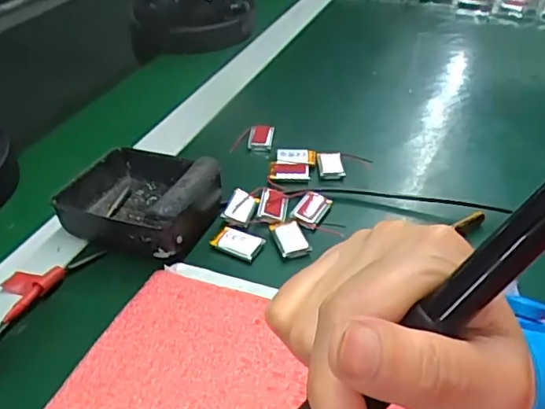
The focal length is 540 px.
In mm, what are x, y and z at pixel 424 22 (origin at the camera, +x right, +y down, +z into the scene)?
(248, -297, 876)

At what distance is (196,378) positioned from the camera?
0.271 metres

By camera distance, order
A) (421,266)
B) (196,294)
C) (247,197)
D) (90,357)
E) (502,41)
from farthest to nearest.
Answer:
(502,41)
(247,197)
(196,294)
(90,357)
(421,266)

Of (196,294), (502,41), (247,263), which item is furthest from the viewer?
(502,41)

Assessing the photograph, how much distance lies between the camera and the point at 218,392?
266mm

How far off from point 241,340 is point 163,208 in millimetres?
93

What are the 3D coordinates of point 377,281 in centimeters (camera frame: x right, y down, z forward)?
(3.1, 2.3, 15.9)

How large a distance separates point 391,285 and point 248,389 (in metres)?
0.136

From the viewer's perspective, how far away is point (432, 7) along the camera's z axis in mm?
829

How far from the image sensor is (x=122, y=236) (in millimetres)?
339

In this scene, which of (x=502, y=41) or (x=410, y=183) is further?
(x=502, y=41)

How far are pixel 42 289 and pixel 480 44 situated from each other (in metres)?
0.702

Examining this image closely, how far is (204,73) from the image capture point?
91.0cm

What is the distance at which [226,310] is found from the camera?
0.305 metres

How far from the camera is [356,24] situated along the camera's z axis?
933 mm

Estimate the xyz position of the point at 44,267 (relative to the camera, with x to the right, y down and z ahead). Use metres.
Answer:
(-0.147, 0.040, 0.346)

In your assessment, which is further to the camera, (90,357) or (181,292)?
(181,292)

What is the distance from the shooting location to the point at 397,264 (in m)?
0.165

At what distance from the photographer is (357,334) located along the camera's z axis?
0.135 meters

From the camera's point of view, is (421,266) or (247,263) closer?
(421,266)

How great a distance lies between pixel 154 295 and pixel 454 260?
19.8cm

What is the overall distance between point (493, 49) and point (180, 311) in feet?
2.256

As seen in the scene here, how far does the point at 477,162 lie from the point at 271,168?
17.5 centimetres
